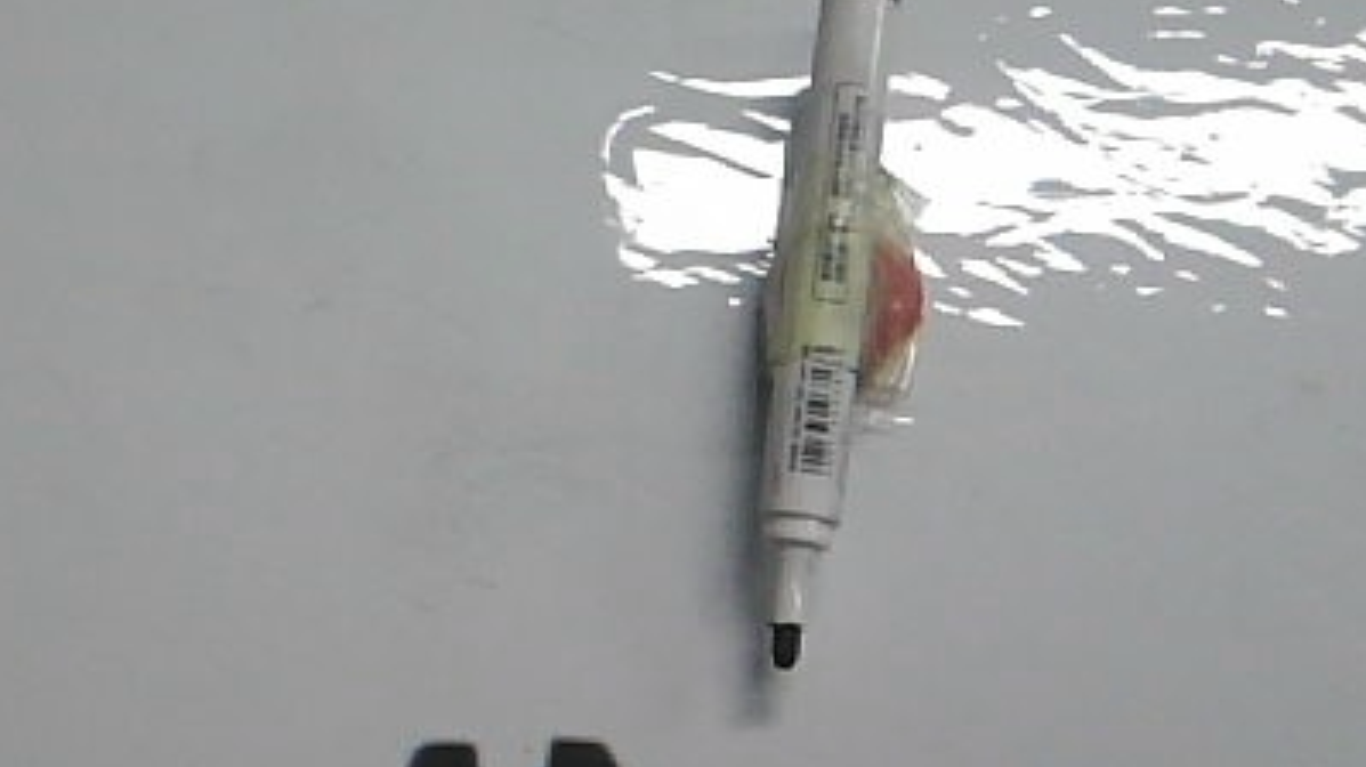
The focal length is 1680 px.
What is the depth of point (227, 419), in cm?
32.4
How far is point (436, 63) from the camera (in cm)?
35.4
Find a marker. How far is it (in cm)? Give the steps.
Position in the image: (823, 316)
Opposite edges: (763, 306), (869, 314)
Apparent span = √((869 − 763)² + (314 − 306)²) = 106 px
Actual span ≈ 1.9 cm
Depth = focal length × actual span ÷ apparent span = 1680 × 1.9 ÷ 106 = 30.1 cm
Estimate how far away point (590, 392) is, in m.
0.33
